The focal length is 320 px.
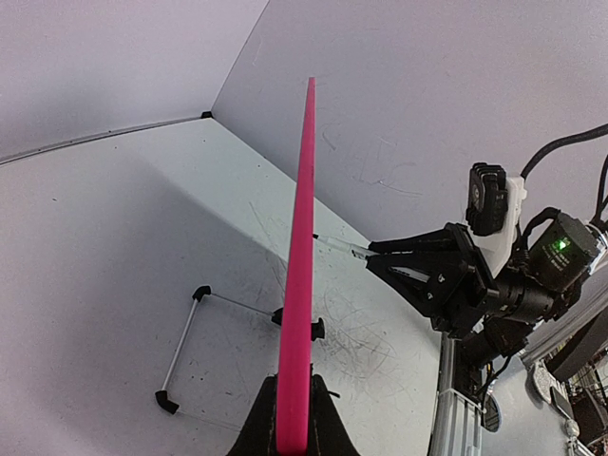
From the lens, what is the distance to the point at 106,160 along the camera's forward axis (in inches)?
17.84

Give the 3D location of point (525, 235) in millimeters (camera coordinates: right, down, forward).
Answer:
(233, 13, 271)

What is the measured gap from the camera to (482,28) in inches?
18.98

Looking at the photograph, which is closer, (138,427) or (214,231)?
(138,427)

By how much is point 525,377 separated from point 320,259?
63.8cm

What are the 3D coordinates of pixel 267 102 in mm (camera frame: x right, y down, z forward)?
(-66, -278, 715)

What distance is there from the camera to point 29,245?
0.282m

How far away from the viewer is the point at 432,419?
15.65 inches

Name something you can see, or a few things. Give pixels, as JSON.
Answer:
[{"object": "slim white marker pen", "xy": [337, 247]}]

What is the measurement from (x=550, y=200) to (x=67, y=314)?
825 mm

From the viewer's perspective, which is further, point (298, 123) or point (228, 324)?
point (298, 123)

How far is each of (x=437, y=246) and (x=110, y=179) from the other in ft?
1.457

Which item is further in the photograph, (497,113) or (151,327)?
(497,113)

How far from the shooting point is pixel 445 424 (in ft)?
1.267

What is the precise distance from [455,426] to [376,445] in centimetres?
16.3

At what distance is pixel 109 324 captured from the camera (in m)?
0.283

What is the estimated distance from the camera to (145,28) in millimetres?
432

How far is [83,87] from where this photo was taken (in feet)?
1.349
